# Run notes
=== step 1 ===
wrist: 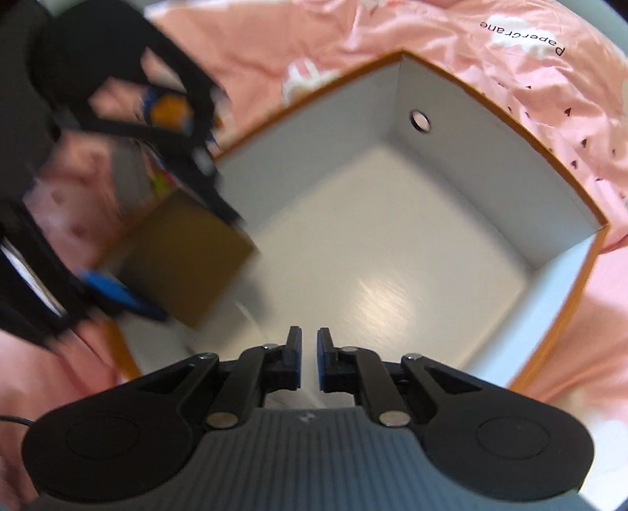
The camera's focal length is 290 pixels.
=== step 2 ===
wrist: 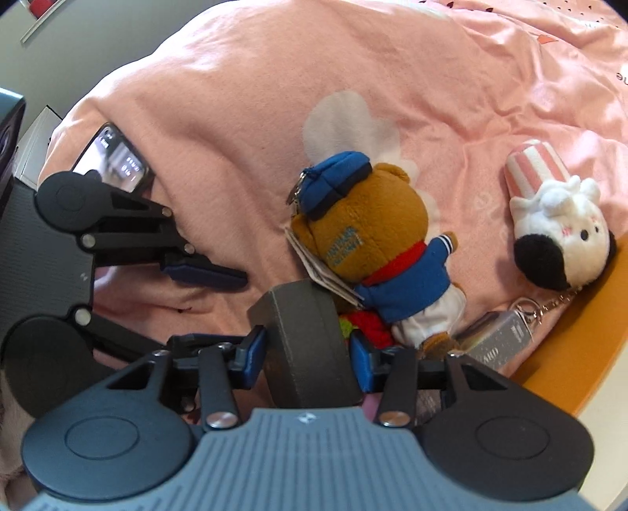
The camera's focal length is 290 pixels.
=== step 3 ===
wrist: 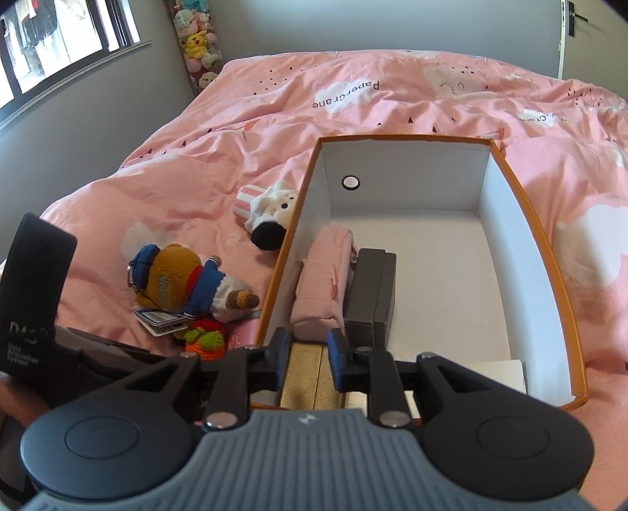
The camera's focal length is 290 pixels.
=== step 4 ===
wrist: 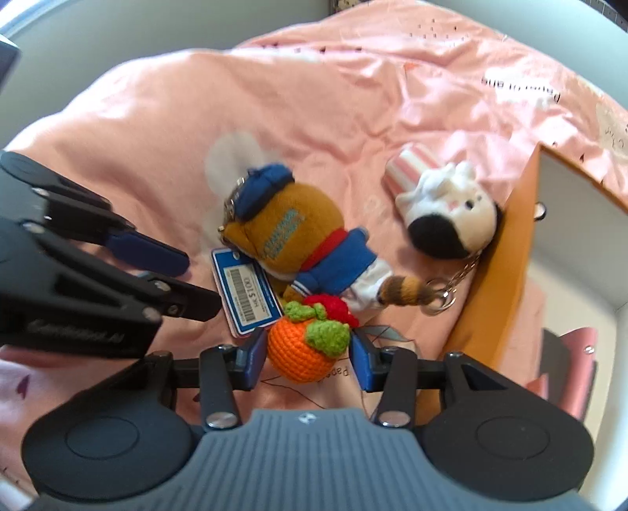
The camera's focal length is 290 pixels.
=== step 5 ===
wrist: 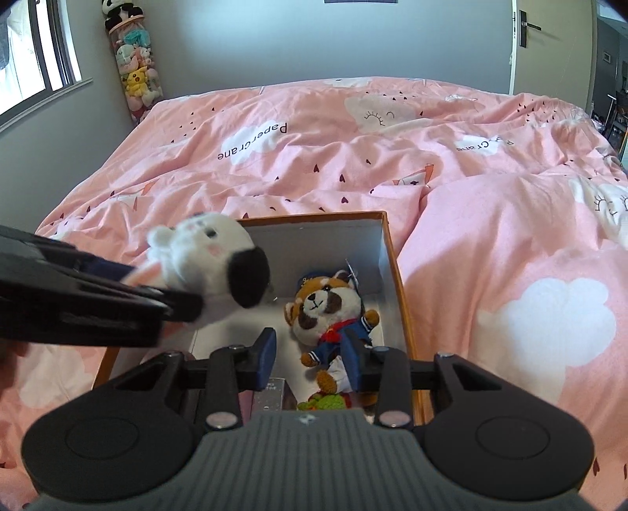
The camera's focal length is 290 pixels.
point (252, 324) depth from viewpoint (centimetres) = 31
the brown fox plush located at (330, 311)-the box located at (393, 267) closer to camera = box
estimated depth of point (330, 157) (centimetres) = 49
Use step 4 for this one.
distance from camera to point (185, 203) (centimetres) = 18
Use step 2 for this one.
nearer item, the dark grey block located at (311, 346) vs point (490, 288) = dark grey block located at (311, 346)
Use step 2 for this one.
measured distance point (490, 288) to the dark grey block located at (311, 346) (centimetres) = 14
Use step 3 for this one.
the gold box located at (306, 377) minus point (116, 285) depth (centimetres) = -6
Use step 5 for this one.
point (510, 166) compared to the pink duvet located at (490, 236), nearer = pink duvet located at (490, 236)
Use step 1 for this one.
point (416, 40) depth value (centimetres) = 31
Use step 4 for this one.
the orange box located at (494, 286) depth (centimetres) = 15
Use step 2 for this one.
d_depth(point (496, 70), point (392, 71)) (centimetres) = 3
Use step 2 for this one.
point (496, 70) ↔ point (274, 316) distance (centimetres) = 31
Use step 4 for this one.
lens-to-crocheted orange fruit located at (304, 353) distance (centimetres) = 13
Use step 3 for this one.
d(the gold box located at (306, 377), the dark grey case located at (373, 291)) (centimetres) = 8
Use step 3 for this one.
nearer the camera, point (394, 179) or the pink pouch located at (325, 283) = pink pouch located at (325, 283)
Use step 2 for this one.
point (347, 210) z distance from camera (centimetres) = 14
